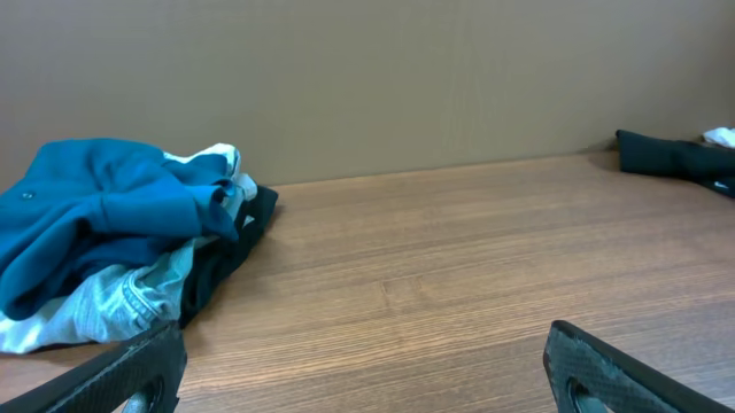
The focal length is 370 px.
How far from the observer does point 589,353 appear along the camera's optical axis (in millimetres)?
77

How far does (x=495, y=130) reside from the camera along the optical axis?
0.655m

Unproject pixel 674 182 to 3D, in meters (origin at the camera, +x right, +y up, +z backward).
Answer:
(0.491, 0.039, -0.589)

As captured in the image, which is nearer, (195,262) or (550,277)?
(195,262)

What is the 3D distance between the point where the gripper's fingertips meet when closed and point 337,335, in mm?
253

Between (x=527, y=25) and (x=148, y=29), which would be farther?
(x=527, y=25)

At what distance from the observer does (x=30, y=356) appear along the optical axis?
0.319 m

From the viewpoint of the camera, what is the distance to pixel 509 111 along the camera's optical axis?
2.109 ft

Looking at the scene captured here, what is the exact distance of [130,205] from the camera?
1.005 feet

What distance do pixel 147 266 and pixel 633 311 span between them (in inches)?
17.60

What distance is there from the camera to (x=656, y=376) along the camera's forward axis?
0.064 metres

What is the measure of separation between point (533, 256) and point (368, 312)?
210 millimetres

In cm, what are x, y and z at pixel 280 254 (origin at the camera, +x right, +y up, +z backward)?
(-10.4, -5.6, -44.6)

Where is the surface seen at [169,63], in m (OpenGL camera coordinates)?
(-0.271, 0.197, -0.506)

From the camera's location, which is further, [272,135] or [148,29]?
[272,135]

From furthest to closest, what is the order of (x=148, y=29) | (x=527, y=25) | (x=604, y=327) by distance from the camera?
(x=527, y=25) > (x=148, y=29) > (x=604, y=327)

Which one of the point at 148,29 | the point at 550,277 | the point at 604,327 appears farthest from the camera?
the point at 148,29

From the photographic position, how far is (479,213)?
20.48 inches

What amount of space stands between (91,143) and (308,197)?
11.24 inches

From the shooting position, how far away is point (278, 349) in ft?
1.051

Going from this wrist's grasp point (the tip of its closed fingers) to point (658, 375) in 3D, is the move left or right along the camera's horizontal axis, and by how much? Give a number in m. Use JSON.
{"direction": "right", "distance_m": 0.052}

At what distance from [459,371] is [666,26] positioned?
693 mm

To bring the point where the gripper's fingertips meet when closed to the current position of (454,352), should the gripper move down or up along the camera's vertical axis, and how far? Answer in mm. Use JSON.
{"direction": "down", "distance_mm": 89}

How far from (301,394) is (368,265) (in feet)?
0.551

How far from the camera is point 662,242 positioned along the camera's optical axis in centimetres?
44.6

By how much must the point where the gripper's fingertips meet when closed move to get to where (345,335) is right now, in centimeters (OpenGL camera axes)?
(-1.9, -8.1, -23.8)

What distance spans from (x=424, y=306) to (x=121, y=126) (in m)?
0.495
